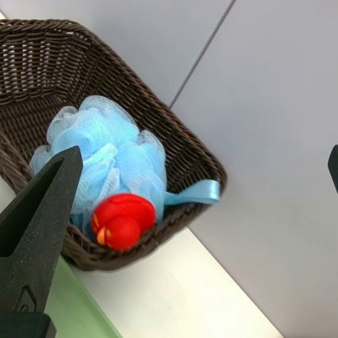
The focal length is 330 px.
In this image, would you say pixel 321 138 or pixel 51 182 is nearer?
pixel 51 182

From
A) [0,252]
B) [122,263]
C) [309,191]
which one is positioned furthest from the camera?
[309,191]

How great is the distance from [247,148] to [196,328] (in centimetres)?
20.0

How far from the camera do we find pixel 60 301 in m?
0.305

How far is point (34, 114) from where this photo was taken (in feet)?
1.385

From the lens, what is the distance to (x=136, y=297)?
0.342 meters

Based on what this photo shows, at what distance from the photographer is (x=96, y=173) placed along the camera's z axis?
0.277m

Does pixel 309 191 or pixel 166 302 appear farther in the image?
pixel 166 302

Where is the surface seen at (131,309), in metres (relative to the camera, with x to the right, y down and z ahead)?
(-0.038, 0.141, 0.331)

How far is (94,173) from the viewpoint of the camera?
277mm

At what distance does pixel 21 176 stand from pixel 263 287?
0.967 feet

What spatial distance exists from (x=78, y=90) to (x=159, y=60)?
137 millimetres

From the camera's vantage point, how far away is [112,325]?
302 millimetres

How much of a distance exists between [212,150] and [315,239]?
0.142 meters

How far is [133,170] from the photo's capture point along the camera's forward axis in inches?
11.28

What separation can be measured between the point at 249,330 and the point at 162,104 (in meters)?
0.283

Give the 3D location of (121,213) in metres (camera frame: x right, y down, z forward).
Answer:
(-0.036, 0.034, 0.252)

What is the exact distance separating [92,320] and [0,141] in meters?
0.179

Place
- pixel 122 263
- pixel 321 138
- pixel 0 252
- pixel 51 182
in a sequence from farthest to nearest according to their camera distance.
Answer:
pixel 321 138 → pixel 122 263 → pixel 51 182 → pixel 0 252

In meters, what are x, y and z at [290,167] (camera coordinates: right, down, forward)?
(0.119, -0.001, 0.320)

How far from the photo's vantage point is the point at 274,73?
30.2 cm

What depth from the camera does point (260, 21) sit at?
0.967 ft

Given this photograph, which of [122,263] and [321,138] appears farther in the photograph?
[321,138]
